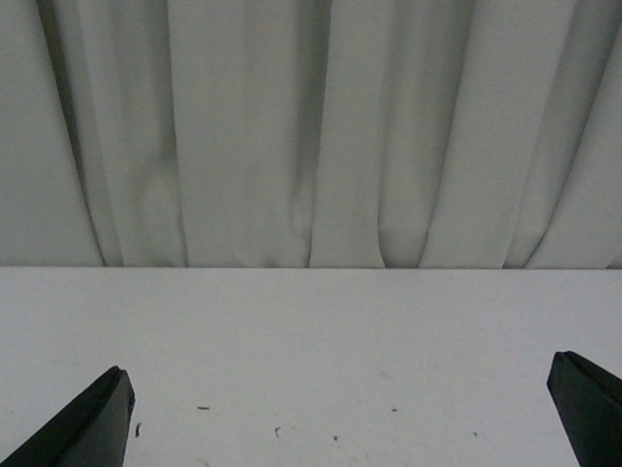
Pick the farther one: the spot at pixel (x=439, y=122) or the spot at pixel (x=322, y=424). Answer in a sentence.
The spot at pixel (x=439, y=122) lies farther out.
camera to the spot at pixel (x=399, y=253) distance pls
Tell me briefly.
Maybe 24.2 inches.
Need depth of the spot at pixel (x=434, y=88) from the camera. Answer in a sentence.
The camera is 20.1 inches from the spot at pixel (x=434, y=88).
